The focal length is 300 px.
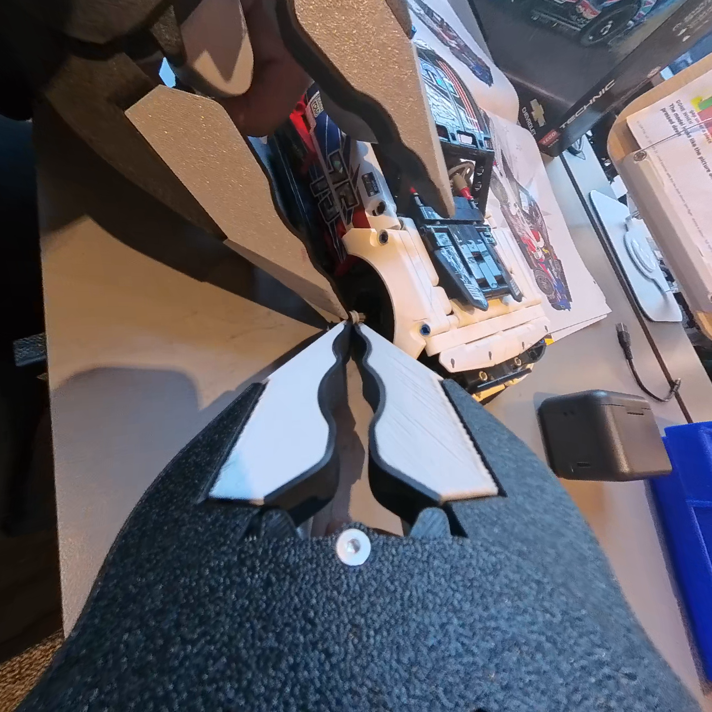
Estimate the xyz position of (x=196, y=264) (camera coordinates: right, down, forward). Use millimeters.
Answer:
(-78, -45, 147)

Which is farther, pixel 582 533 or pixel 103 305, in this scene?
pixel 103 305

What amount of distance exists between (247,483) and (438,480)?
0.140 feet

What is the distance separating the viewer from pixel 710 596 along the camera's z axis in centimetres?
23.5

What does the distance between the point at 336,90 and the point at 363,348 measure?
0.302ft

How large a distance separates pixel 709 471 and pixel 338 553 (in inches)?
14.07

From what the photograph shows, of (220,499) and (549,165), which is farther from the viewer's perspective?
(549,165)

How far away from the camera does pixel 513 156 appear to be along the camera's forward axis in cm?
33.8

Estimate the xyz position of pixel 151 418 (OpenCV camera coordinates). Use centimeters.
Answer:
(-8.2, 2.5, 11.9)

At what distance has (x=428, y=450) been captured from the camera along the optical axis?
0.074 metres

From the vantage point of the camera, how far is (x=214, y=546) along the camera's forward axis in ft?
0.180

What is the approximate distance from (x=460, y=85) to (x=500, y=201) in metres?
0.139

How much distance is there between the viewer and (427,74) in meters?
0.159

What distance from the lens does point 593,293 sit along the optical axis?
13.66 inches

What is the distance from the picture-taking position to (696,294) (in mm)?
350

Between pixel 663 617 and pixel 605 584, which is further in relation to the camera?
pixel 663 617

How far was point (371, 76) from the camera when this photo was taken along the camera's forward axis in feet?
0.327
